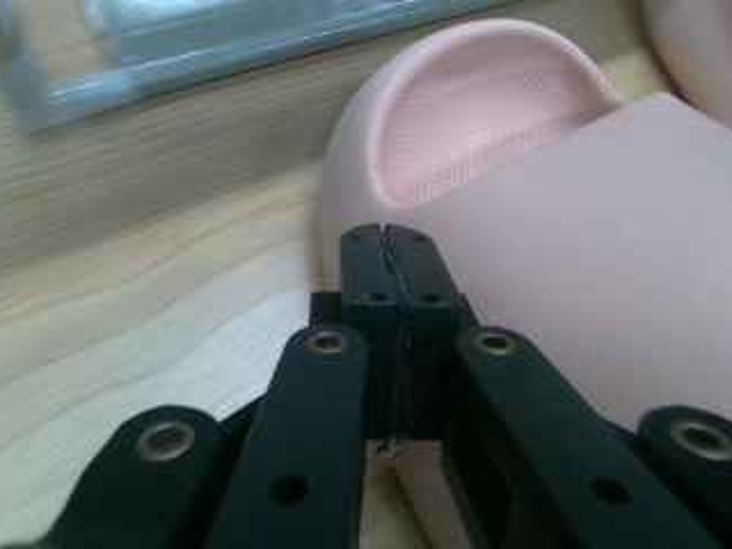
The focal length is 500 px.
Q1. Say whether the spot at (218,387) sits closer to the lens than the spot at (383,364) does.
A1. No.

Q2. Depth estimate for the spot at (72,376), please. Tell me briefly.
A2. Roughly 122 millimeters from the viewpoint.

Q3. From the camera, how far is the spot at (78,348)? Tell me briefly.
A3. I'd say 125 millimeters.

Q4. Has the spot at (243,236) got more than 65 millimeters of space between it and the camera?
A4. Yes.

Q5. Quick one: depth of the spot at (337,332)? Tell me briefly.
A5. Looks like 79 millimeters.

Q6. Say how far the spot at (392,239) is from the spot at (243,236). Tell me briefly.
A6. Around 56 millimeters.

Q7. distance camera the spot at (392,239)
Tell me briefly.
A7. Roughly 110 millimeters from the viewpoint.

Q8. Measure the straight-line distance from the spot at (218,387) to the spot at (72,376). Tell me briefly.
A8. Approximately 36 millimeters.

